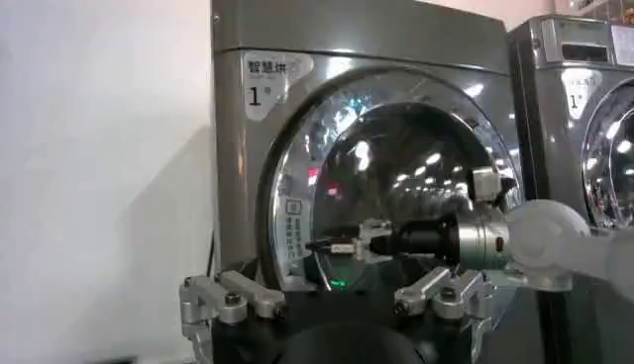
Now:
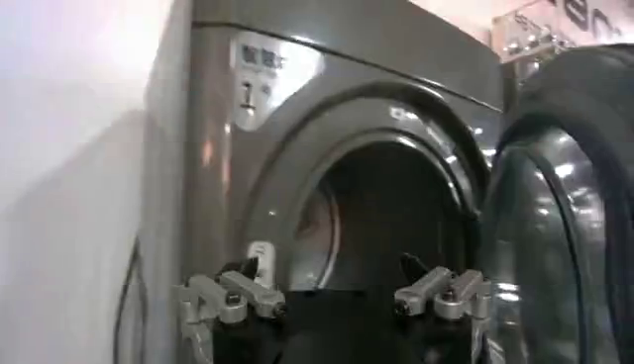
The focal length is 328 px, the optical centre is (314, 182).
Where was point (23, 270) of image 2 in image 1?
[140, 256]
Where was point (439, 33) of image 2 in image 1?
[429, 15]
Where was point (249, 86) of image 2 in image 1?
[254, 89]
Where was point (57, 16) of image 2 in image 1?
[146, 63]
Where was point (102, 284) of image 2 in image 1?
[193, 267]
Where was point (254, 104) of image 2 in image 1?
[259, 101]
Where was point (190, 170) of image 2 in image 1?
[221, 155]
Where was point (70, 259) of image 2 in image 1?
[169, 248]
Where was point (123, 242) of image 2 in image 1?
[206, 233]
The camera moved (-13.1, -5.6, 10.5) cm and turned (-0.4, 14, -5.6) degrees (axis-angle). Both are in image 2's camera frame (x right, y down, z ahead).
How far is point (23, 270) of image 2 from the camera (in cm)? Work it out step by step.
Match in image 1: (140, 256)
Lens distortion: small
With the camera's turn undone = (140, 256) rotated by (0.4, -14, 5.6) degrees = (12, 242)
Parallax in y = 242 - 270 = -28 px
Pixels from centre = 242 - 182 = 60 px
Depth = (focal length * move down - pixels from centre * move ahead) / parallax = (328 * (-5.6) - 60 * 10.5) / (-28) = (-1836.8 - 630) / (-28) = -2466.8 / (-28) = 88.1 cm
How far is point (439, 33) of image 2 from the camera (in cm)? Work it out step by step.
Match in image 1: (429, 15)
Lens distortion: small
With the camera's turn undone = (429, 15) rotated by (0.4, -14, 5.6) degrees = (360, 29)
Parallax in x = 360 - 439 = -79 px
Pixels from centre = 360 - 314 = 46 px
Depth = (focal length * move right - pixels from centre * move ahead) / parallax = (328 * (-13.1) - 46 * 10.5) / (-79) = (-4296.8 - 483) / (-79) = -4779.8 / (-79) = 60.5 cm
